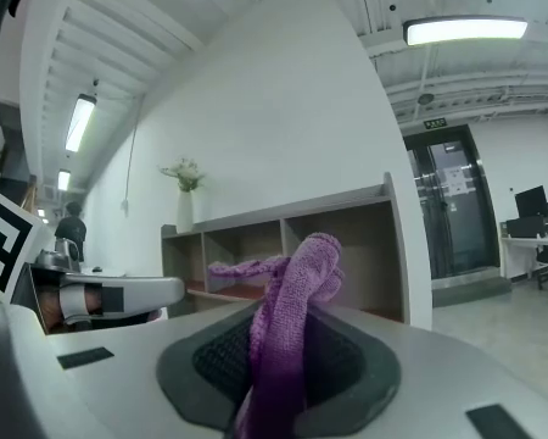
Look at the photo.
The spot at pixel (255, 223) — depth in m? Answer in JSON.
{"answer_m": 0.496}
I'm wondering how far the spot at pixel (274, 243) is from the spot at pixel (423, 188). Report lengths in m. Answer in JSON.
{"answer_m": 3.066}
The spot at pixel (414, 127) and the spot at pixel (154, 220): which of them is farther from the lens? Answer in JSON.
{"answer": "spot at pixel (414, 127)"}
